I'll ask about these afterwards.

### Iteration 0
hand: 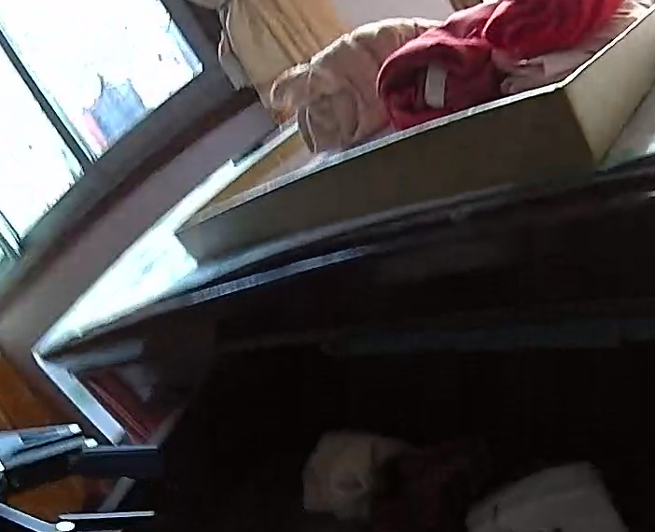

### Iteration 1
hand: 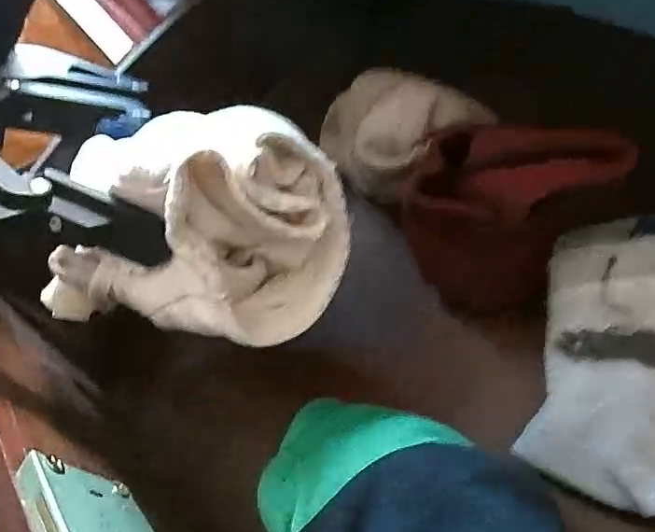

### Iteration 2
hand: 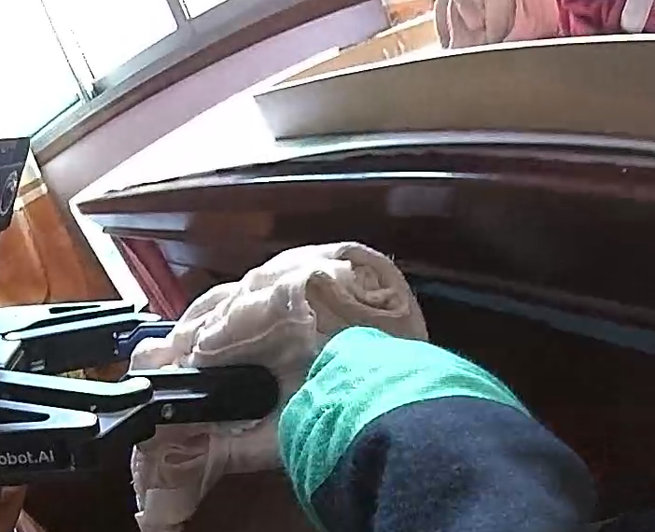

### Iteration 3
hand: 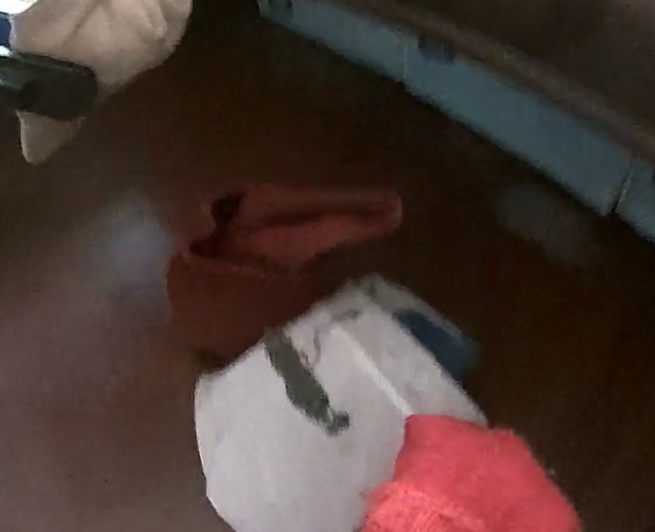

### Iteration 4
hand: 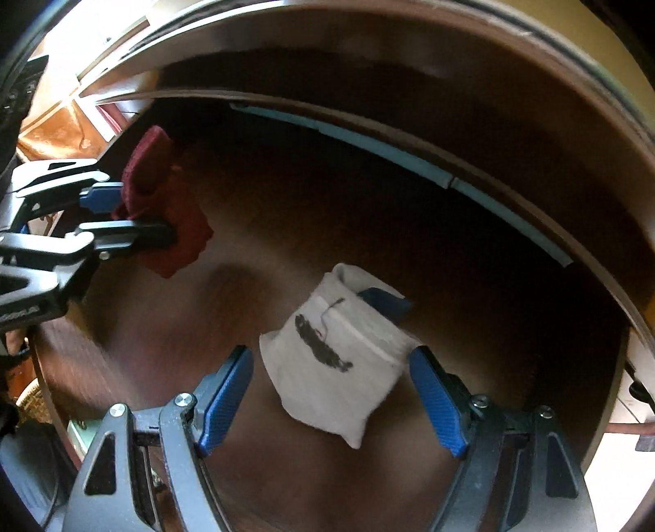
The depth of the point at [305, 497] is 10.4 cm.
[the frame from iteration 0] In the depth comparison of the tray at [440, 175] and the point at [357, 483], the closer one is the tray at [440, 175].
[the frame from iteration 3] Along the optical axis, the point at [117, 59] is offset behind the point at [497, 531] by 5.7 cm.
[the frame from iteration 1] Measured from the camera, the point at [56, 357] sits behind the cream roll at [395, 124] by 6.0 cm.
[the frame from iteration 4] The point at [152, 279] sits 15.4 cm from the camera.
